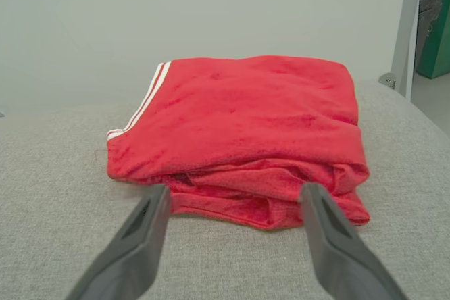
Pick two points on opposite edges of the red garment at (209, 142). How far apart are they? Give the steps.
Real size ≈ 19.0 cm
Edge pixels: (107, 142), (361, 142)
Size in pixels = 361 - 107 = 254 px
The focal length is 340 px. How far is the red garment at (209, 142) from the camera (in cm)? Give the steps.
Distance = focal length × real size / size in pixels = 340 × 19.0 / 254 = 25.4 cm
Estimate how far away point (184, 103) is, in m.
0.274
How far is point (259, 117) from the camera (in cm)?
24.7
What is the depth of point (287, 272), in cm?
20.6
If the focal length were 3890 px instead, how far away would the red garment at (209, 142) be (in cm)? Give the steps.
Distance = focal length × real size / size in pixels = 3890 × 19.0 / 254 = 291.0 cm
